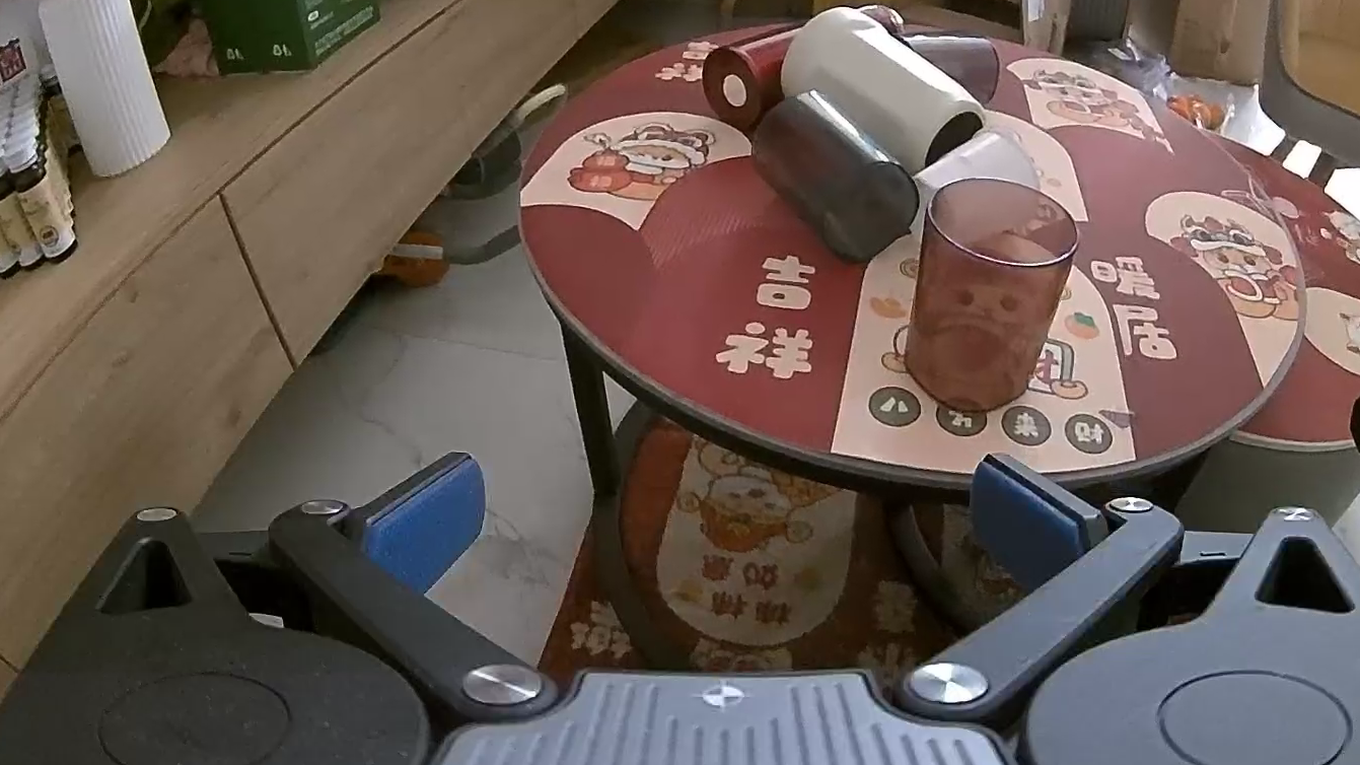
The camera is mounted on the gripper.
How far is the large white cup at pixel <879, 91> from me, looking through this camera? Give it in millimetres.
That's 474 millimetres.

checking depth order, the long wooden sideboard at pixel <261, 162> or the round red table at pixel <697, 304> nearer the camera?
Should be the round red table.

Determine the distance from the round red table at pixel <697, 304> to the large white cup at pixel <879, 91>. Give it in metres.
I'd say 0.192 metres.

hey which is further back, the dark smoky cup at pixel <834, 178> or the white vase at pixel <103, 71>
I think the white vase.

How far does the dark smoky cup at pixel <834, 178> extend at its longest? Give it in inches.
Roughly 4.2 inches at its longest.

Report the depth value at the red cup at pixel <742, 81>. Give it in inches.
That's 21.1 inches.

